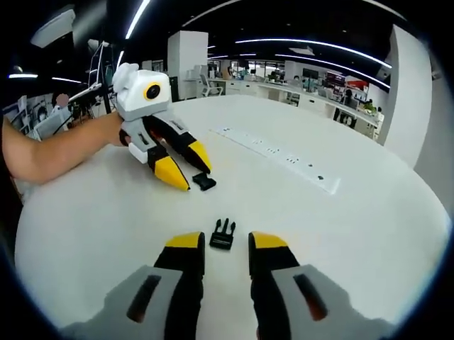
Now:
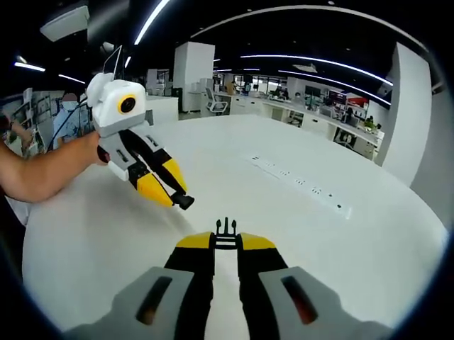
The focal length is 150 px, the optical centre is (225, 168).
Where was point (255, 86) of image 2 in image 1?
[253, 71]
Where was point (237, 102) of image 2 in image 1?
[232, 86]
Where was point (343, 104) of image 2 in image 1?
[343, 87]
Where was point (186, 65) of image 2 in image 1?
[180, 54]
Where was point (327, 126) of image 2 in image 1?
[324, 106]
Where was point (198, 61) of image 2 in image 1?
[192, 49]
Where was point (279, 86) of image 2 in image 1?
[276, 69]
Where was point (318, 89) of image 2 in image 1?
[316, 72]
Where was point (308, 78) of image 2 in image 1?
[305, 62]
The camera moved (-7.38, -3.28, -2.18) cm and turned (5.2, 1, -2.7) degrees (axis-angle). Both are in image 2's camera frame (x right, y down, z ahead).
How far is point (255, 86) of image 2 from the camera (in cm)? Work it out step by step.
In image 1: (253, 71)
Lens distortion: too large to triangulate
Estimated depth ~ 443.7 cm
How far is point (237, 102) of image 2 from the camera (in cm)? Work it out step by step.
In image 1: (232, 86)
Lens distortion: too large to triangulate
Estimated depth ~ 271.5 cm
